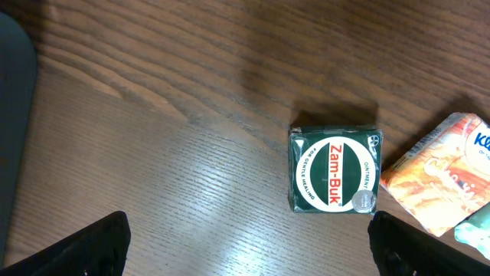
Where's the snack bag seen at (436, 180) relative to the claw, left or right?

Right.

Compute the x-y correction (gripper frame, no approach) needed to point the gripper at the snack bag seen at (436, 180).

12.9 centimetres to the right; 2.7 centimetres down.

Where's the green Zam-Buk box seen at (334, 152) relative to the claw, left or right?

Right.

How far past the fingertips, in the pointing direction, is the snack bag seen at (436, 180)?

About 6.7 centimetres.

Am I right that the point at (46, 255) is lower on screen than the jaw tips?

Yes.

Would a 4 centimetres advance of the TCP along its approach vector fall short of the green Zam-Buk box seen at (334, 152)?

Yes.

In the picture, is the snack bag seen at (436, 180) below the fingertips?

No.

